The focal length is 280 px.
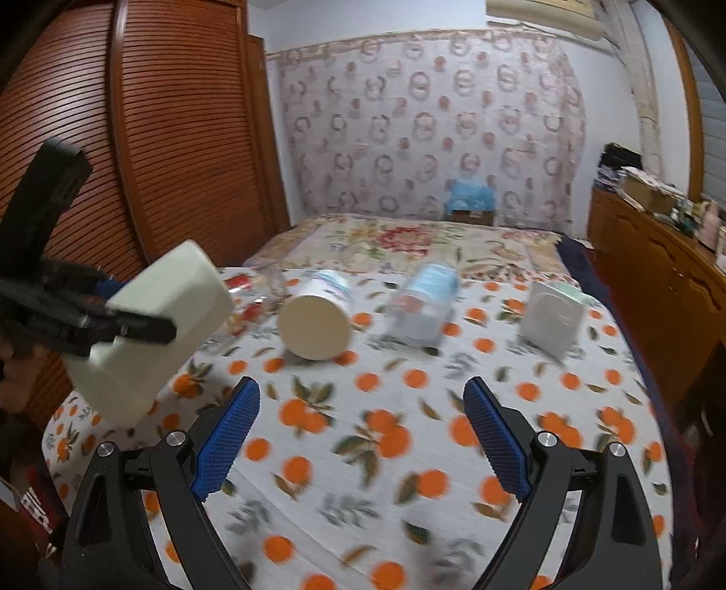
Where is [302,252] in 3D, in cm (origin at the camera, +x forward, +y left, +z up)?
(110.9, 24.1, 21.6)

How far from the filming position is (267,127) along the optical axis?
165.0 centimetres

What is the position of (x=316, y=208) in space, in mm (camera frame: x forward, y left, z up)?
(2278, 390, 837)

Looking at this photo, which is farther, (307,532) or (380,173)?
(380,173)

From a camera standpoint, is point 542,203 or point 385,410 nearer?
point 385,410

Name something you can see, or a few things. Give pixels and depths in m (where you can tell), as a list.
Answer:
- white box (551, 320): 0.222 m
- orange-print sheet (386, 454): 0.176 m
- clear plastic bottle (424, 306)
- white paper cup (316, 324): 0.244 m

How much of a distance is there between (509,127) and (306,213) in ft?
5.903

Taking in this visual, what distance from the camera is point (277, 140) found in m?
1.914

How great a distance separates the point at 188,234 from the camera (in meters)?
0.890

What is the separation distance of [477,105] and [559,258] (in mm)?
1281

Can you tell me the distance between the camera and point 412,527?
0.423ft

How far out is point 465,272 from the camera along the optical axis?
91.5cm

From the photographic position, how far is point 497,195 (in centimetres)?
175.2

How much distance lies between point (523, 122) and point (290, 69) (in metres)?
1.825

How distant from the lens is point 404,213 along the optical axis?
2.094 metres

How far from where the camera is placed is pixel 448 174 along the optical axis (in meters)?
1.818

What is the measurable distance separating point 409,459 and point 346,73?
7.567 ft

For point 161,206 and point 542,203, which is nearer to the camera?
point 161,206
